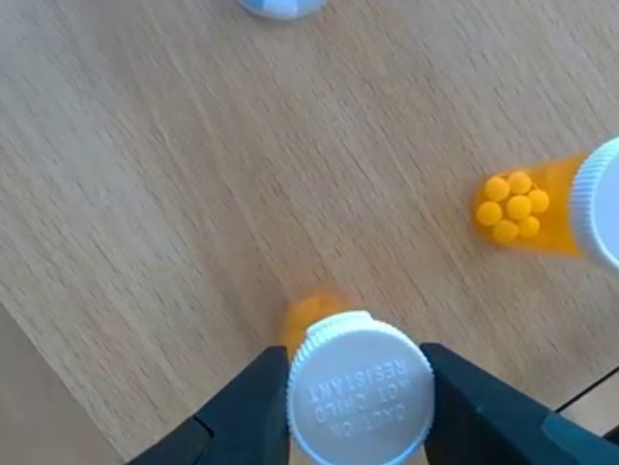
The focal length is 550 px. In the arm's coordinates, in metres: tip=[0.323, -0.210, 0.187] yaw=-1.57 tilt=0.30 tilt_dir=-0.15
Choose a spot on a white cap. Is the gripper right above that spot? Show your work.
White cap: pixel (361, 381)
Where the gripper would land: (361, 367)
Offset right in the picture ≈ -0.003 m
Offset up in the picture ≈ 0.002 m
Picture right, in the arm's axes = (cos(yaw), sin(yaw)) = (cos(-1.57), sin(-1.57)) = (0.001, -1.000)
Picture up, in the arm's axes = (-sin(yaw), cos(yaw)) = (1.000, 0.001)
Move = offset right * picture right + offset up * picture up = -0.003 * (0.001, -1.000) + 0.002 * (1.000, 0.001) = (0.002, 0.003) m
Goal = tip + move = (0.323, -0.210) + (0.002, 0.003) = (0.325, -0.207) m
Distance to move = sqrt(0.002^2 + 0.003^2) = 0.004 m
Lined up (within 0.02 m)? 0.004 < 0.02, so yes
